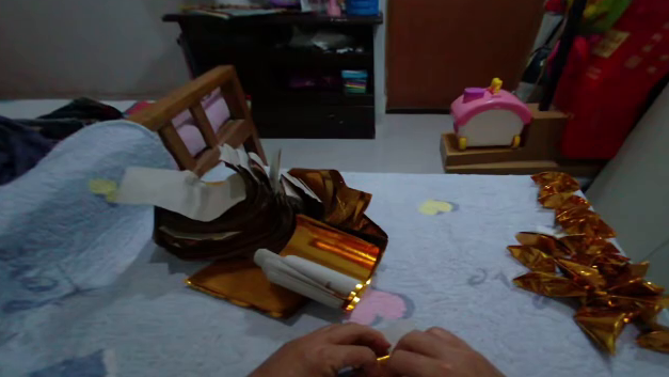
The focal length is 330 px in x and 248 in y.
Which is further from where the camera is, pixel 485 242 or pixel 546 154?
pixel 546 154

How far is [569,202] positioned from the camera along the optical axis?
0.46m

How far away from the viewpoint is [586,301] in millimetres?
295

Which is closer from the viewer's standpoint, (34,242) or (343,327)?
(343,327)

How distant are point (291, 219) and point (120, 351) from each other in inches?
9.55

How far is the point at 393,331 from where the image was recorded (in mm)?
297

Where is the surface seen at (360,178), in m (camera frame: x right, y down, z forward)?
(0.051, -0.022, 0.646)

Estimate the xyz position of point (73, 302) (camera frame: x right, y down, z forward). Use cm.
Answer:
(-30.8, 18.2, 41.5)

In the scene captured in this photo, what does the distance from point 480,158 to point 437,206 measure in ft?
2.40

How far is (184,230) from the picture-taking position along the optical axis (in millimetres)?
411

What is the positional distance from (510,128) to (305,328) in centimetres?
104.7

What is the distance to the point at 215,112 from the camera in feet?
3.52

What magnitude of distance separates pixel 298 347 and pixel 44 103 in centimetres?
127.1

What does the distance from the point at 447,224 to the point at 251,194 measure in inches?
10.48

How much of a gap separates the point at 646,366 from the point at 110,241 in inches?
27.07

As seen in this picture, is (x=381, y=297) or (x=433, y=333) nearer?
(x=433, y=333)

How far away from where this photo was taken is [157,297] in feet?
1.24

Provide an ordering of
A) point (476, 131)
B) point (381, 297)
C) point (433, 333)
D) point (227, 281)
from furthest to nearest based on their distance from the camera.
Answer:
point (476, 131) > point (227, 281) > point (381, 297) > point (433, 333)

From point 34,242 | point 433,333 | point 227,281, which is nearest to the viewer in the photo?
point 433,333

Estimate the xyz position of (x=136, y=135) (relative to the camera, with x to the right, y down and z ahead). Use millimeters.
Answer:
(-323, -107, 647)

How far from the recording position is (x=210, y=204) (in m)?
0.44

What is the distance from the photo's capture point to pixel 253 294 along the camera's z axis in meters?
0.36

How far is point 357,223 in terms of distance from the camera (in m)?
0.43
